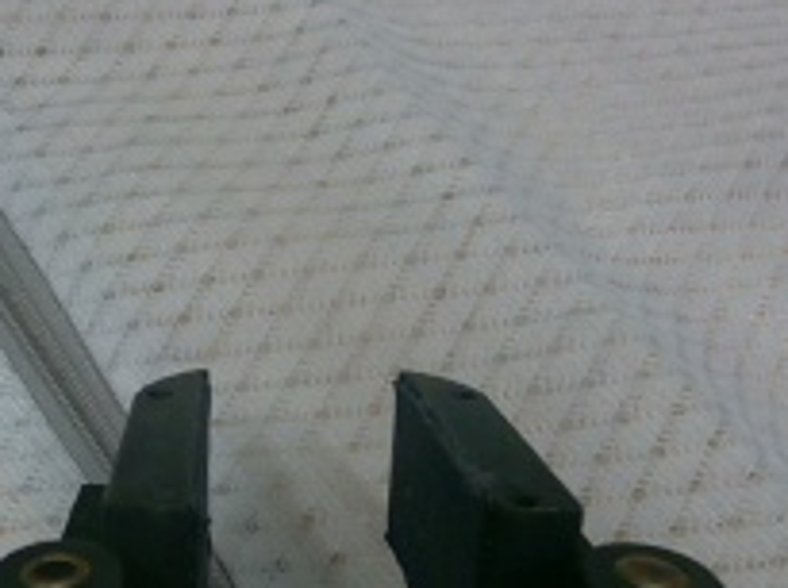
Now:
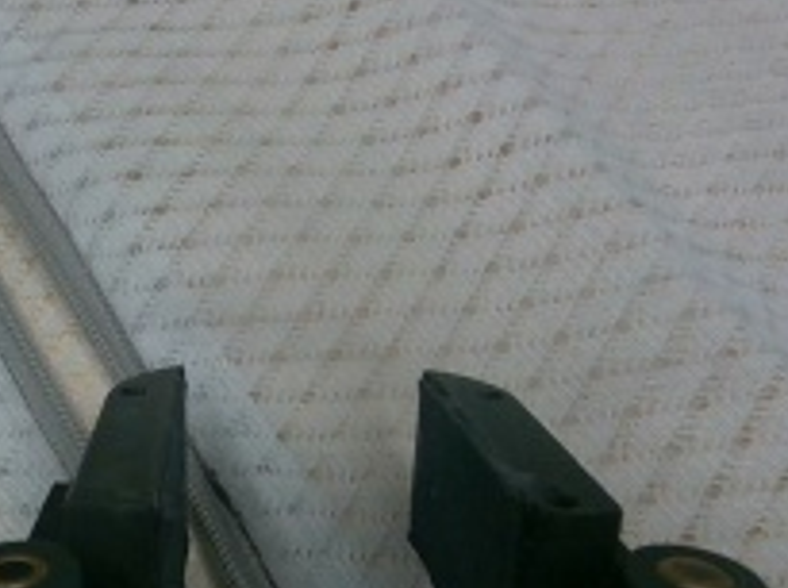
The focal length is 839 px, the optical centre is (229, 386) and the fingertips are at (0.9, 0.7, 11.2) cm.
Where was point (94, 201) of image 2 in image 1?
[72, 254]
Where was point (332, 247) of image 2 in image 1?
[288, 282]
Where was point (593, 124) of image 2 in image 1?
[525, 175]
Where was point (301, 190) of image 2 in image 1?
[260, 230]
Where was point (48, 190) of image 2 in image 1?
[29, 244]
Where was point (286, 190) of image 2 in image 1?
[245, 231]
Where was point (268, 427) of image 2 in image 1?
[229, 451]
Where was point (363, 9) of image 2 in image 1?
[315, 83]
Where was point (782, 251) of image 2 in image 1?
[692, 284]
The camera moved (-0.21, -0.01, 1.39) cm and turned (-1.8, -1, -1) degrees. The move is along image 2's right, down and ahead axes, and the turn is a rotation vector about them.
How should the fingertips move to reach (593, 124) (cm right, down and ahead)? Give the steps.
Match in image 1: (525, 175)
Lens distortion: small
Corrected for the turn = (525, 175) rotated by (1.8, 1, 1) degrees = (548, 151)
Parallax in x = 548 - 593 = -45 px
Pixels from centre = 548 - 229 = 319 px
Depth = (focal length * move right - pixels from centre * move ahead) / parallax = (839 * (-0.21) - 319 * 1.39) / (-45) = (-176.19 - 443.41) / (-45) = -619.6 / (-45) = 13.8 cm
Right of the camera = (x - centre x) * depth / focal length = (593 - 229) * 13.8 / 839 = 6.0 cm
Down from the camera = (y - centre y) * depth / focal length = (124 - 386) * 13.8 / 839 = -4.3 cm
From the fingertips = (right, down, depth) - fingertips = (6.0, -4.3, 13.8) - (0.9, 0.7, 11.2) = (5.1, -5.0, 2.6) cm
Is that point where the fingertips would close? no
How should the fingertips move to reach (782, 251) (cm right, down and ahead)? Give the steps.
Match in image 1: (692, 284)
Lens distortion: small
Corrected for the turn = (692, 284) rotated by (1.8, 1, 1) degrees = (715, 264)
Parallax in x = 715 - 782 = -67 px
Pixels from centre = 715 - 229 = 486 px
Depth = (focal length * move right - pixels from centre * move ahead) / parallax = (839 * (-0.21) - 486 * 1.39) / (-67) = (-176.19 - 675.54) / (-67) = -851.73 / (-67) = 12.7 cm
Right of the camera = (x - centre x) * depth / focal length = (782 - 229) * 12.7 / 839 = 8.4 cm
Down from the camera = (y - centre y) * depth / focal length = (251 - 386) * 12.7 / 839 = -2.0 cm
From the fingertips = (right, down, depth) - fingertips = (8.4, -2.0, 12.7) - (0.9, 0.7, 11.2) = (7.5, -2.7, 1.5) cm
Is that point where the fingertips would close? no
